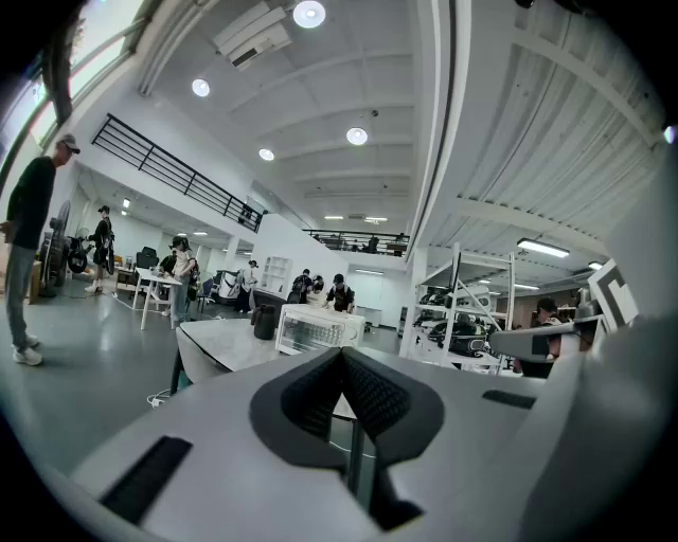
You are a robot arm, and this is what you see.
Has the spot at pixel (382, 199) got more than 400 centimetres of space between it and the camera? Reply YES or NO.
YES
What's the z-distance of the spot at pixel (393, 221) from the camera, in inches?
around 290.1 inches
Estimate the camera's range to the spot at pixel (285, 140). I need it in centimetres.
around 448.1 centimetres
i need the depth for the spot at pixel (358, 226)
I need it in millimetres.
around 7734 millimetres
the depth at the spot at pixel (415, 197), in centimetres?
around 524.5 centimetres
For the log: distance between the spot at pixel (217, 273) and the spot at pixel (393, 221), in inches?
around 296.1 inches
